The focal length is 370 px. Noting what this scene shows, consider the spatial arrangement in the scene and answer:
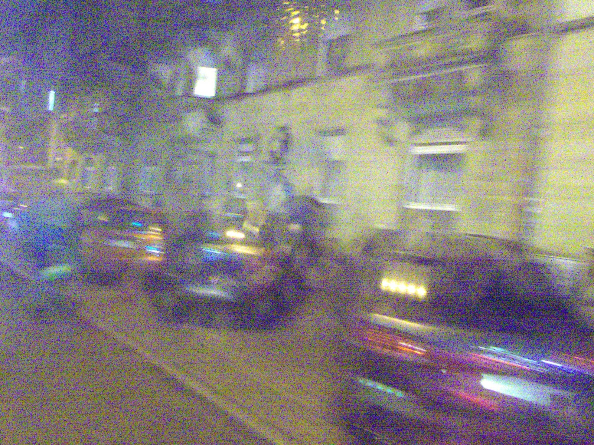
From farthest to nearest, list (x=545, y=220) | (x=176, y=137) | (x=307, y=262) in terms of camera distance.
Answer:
(x=176, y=137), (x=307, y=262), (x=545, y=220)

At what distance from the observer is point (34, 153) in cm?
3183

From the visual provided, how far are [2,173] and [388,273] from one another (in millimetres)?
56348

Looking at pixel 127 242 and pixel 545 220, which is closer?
pixel 127 242

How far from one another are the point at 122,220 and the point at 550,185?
8294 millimetres

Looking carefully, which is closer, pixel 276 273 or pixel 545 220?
pixel 276 273

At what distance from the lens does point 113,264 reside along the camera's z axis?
6455mm

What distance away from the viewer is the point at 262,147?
12976 millimetres

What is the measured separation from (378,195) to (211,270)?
6113 mm

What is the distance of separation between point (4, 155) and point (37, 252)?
52.5 m

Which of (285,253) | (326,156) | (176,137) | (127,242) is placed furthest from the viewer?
(176,137)

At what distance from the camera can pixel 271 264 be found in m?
4.79

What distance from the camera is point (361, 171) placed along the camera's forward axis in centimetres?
1011

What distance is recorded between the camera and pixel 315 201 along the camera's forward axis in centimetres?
985

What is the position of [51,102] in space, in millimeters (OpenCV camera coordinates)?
(-20754, -9799, 32369)

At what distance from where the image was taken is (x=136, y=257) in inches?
257

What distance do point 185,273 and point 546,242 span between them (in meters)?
6.75

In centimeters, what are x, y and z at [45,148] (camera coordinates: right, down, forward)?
(-2051, -584, 3117)

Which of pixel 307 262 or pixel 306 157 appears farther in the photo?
pixel 306 157

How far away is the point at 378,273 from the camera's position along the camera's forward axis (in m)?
2.34

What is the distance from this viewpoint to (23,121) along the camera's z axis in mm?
32738

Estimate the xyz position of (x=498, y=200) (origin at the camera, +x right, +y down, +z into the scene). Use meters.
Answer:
(4.32, -0.46, 7.69)

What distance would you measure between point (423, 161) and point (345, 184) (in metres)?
2.17
